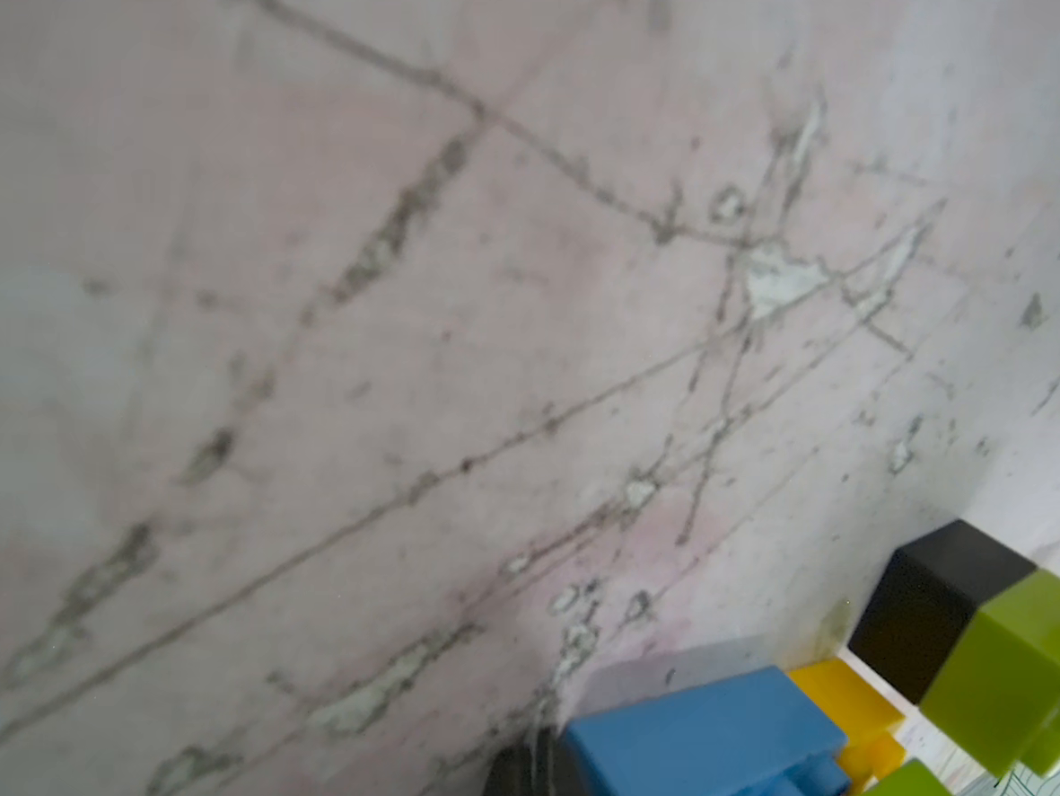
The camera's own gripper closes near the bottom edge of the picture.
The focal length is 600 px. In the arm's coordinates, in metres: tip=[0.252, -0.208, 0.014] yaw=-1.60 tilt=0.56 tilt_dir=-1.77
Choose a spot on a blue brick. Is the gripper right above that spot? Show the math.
Blue brick: pixel (709, 763)
Going straight down, the gripper lands at: (522, 766)
Offset right in the image ≈ 0.028 m
Offset up in the image ≈ -0.002 m
Image right, in the arm's axes = (cos(yaw), sin(yaw)) = (cos(-1.60), sin(-1.60)) = (-0.029, -1.000)
Image up, in the arm's axes = (-sin(yaw), cos(yaw)) = (1.000, -0.029)
Move = offset right × image right + offset up × image up = 0.028 × (-0.029, -1.000) + (-0.002) × (1.000, -0.029) = (-0.003, -0.028) m
Target = tip + move = (0.252, -0.208) + (-0.003, -0.028) = (0.249, -0.236) m
Distance to move = √((-0.003)² + (-0.028)²) = 0.028 m
Lined up (within 0.02 m)? 0.028 ≥ 0.02, so no
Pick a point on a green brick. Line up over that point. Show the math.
Green brick: pixel (1038, 662)
Going straight down, the gripper lands at: (522, 766)
Offset right in the image ≈ 0.101 m
Offset up in the image ≈ -0.006 m, after correcting for the viewing angle (in raw pixels, the point is above the landing spot)
Image right, in the arm's axes = (cos(yaw), sin(yaw)) = (cos(-1.60), sin(-1.60)) = (-0.029, -1.000)
Image up, in the arm's axes = (-sin(yaw), cos(yaw)) = (1.000, -0.029)
Move = offset right × image right + offset up × image up = 0.101 × (-0.029, -1.000) + (-0.006) × (1.000, -0.029) = (-0.009, -0.101) m
Target = tip + move = (0.252, -0.208) + (-0.009, -0.101) = (0.243, -0.309) m
Distance to move = √((-0.009)² + (-0.101)²) = 0.101 m
Lined up to begin with (within 0.02 m)? 0.101 ≥ 0.02, so no
